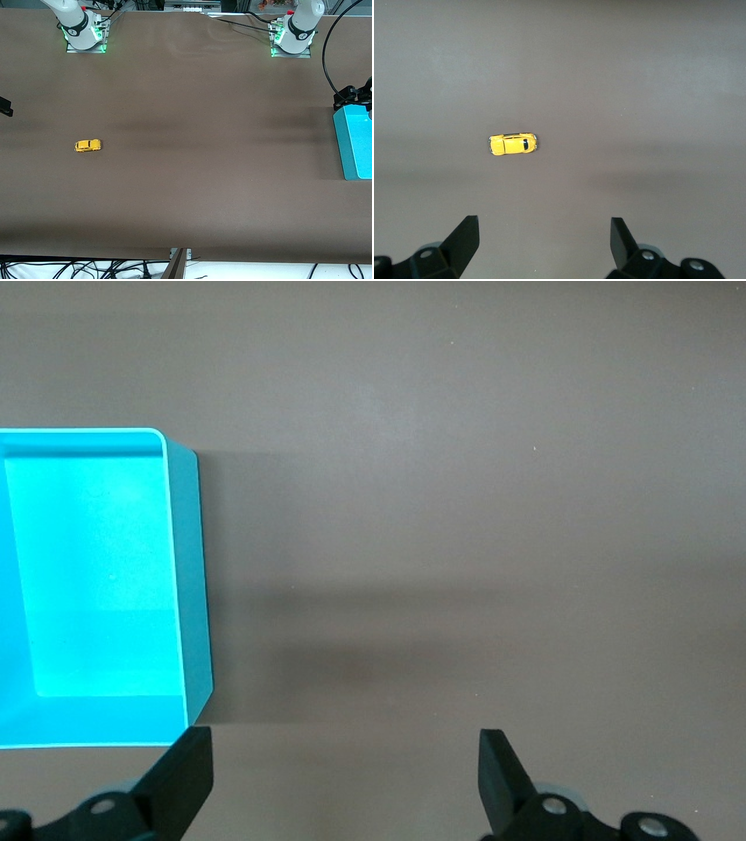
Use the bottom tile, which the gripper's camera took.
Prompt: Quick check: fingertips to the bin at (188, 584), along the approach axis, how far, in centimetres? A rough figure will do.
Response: 32

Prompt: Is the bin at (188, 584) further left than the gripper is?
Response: yes

